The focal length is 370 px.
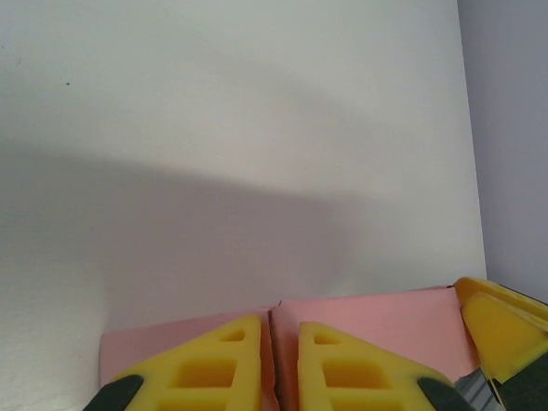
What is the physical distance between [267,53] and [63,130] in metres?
0.14

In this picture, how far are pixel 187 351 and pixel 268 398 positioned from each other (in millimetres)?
26

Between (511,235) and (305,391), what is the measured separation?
0.66m

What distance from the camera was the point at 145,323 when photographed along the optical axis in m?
0.17

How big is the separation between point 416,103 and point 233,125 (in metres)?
0.30

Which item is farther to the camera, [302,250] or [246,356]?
[302,250]

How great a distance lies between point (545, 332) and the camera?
159 mm

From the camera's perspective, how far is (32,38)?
0.14 meters

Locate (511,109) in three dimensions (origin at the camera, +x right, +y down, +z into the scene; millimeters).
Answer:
(399, -162, 600)

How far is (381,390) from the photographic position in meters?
0.06

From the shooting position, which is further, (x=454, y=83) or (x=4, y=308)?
(x=454, y=83)

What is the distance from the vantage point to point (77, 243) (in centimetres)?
14.9

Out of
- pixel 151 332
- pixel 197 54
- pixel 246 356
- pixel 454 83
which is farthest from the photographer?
pixel 454 83

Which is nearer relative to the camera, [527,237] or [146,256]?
[146,256]

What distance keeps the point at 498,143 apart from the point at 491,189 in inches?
3.09

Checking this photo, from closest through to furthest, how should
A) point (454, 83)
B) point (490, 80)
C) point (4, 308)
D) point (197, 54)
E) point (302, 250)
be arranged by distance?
point (4, 308)
point (197, 54)
point (302, 250)
point (454, 83)
point (490, 80)

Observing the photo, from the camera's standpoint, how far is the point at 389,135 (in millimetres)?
370

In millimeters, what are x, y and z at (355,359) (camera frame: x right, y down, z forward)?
(16, 30, 71)

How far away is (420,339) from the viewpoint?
0.15 metres

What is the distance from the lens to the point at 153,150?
0.581 feet

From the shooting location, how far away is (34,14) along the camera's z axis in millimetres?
144

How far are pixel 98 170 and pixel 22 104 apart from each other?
36 mm

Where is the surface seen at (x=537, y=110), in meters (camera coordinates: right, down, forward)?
(0.424, -0.154, 0.574)
